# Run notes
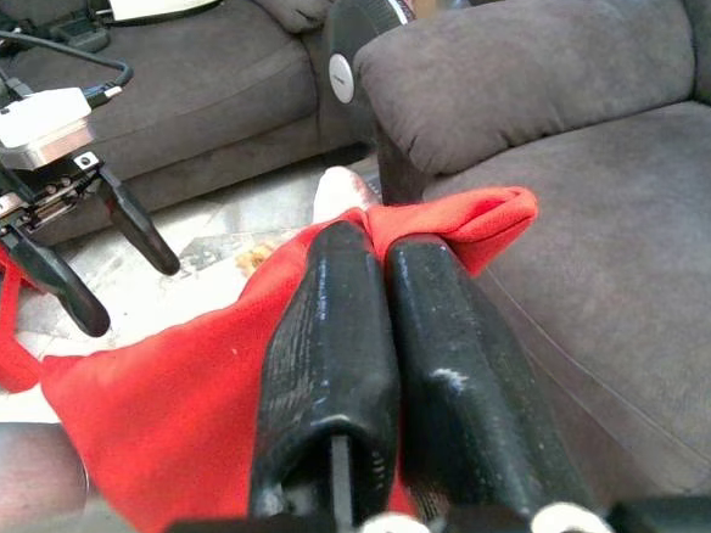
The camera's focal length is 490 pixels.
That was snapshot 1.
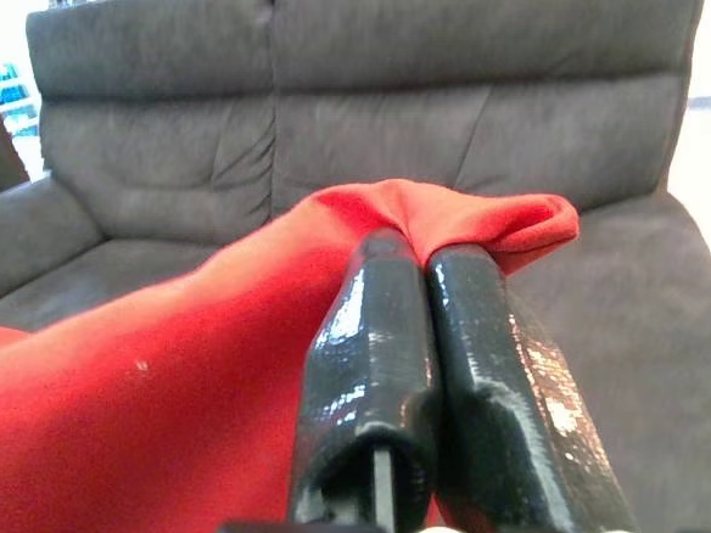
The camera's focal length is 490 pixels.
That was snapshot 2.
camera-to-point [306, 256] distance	3.8 inches
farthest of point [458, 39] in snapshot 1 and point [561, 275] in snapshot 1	Point [458, 39] in snapshot 1
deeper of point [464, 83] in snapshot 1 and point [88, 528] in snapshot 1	Point [464, 83] in snapshot 1
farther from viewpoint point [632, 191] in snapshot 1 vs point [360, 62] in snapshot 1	Point [360, 62] in snapshot 1
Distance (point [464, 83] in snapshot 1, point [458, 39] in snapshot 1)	2.7 inches
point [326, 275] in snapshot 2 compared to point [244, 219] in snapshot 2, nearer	Point [326, 275] in snapshot 2
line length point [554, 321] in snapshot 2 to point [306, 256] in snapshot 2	21.0 inches
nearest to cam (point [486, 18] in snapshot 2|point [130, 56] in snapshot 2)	Point [486, 18] in snapshot 2
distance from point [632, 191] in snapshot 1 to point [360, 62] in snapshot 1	15.5 inches
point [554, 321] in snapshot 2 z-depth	22.3 inches
